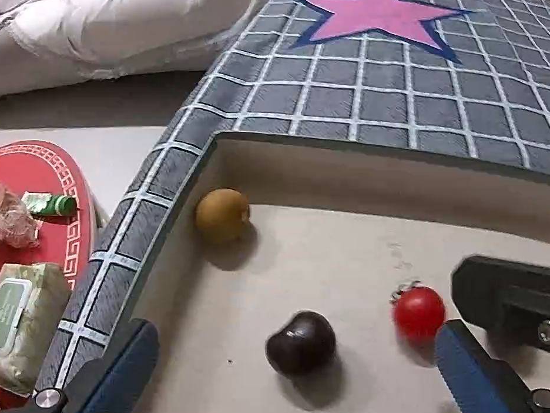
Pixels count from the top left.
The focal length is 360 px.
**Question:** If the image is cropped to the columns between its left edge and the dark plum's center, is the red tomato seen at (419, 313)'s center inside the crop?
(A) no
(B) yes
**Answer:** A

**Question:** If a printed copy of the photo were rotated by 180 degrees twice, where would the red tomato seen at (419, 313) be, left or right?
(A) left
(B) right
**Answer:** B

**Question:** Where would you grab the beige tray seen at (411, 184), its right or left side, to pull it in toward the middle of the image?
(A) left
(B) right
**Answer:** A

